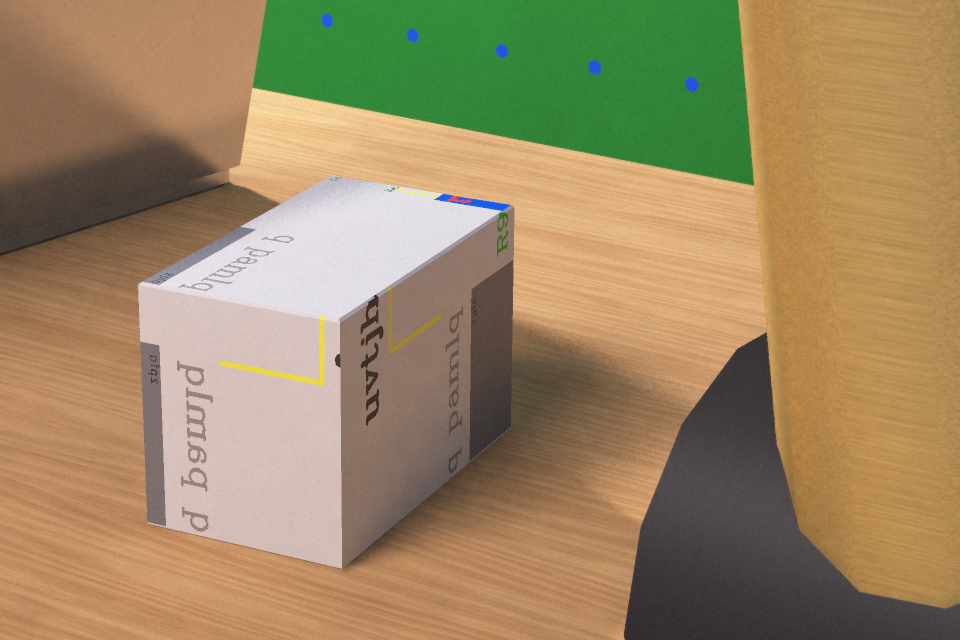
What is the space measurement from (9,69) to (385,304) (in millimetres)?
259

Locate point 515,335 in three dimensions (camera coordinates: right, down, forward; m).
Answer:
(0.012, 0.005, 0.888)

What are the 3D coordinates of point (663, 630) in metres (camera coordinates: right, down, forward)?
(0.031, 0.053, 0.435)

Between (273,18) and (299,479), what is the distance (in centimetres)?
66.6

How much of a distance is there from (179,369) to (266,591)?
68mm

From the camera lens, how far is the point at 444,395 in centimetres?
76.0

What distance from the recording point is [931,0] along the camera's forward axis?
0.349 m

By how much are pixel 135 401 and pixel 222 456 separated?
114mm

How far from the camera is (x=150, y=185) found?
1003mm

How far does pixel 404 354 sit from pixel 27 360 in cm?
18.5

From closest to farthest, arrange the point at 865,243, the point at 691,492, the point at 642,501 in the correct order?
the point at 865,243, the point at 691,492, the point at 642,501

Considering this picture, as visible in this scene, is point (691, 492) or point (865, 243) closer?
point (865, 243)

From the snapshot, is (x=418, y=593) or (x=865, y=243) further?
(x=418, y=593)

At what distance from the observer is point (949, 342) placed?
0.379m

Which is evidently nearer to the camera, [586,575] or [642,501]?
[586,575]

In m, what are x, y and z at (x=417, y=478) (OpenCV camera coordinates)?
(-0.018, 0.047, 0.752)

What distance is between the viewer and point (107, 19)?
94.0cm

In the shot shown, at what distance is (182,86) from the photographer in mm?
989

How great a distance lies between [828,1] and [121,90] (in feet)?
2.084

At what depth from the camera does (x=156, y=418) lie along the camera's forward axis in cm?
72.8

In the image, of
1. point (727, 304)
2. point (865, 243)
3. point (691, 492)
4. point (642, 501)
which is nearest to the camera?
point (865, 243)

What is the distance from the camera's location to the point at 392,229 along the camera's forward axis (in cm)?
76.0

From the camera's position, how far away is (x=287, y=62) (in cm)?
134.8
